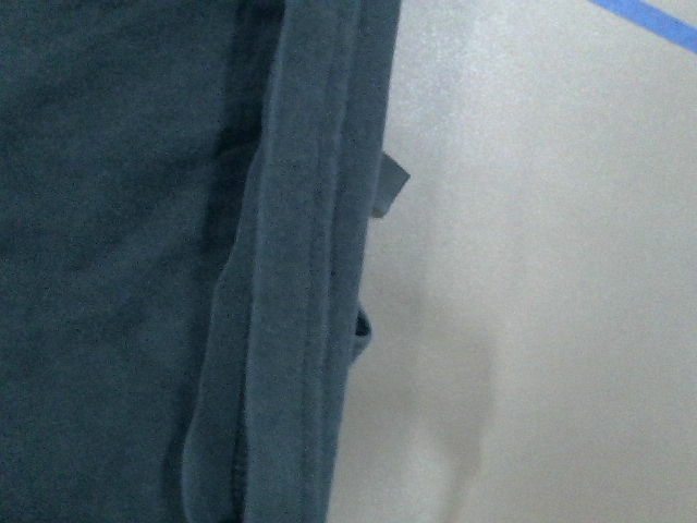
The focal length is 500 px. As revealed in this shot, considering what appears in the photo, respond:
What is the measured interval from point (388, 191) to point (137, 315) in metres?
0.087

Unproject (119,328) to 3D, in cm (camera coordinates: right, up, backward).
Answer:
(-6.7, -2.0, -14.6)

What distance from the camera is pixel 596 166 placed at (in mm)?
191

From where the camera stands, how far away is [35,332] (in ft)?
0.465

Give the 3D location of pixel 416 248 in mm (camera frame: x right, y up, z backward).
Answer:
(23, 4, -173)

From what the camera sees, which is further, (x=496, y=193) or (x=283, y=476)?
(x=496, y=193)

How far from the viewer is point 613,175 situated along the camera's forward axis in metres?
0.193

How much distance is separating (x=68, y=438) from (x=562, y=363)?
0.541 feet

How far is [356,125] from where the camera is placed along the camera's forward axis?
139mm

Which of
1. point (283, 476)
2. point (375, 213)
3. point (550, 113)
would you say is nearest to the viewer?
point (283, 476)

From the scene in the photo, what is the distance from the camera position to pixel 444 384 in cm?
17.4

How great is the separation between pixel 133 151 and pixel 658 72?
198mm

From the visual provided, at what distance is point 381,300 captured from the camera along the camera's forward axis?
0.169m

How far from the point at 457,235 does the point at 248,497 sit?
0.106 meters

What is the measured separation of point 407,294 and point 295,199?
0.193ft

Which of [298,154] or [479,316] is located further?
[479,316]

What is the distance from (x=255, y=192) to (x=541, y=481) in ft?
0.472

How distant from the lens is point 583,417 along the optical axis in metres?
0.187

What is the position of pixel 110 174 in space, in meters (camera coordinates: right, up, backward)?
(-0.070, 0.025, -0.147)

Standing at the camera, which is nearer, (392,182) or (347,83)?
(347,83)

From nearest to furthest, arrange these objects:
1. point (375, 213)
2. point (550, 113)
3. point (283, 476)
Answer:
1. point (283, 476)
2. point (375, 213)
3. point (550, 113)

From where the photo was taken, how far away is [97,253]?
0.479 feet

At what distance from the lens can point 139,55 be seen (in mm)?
150
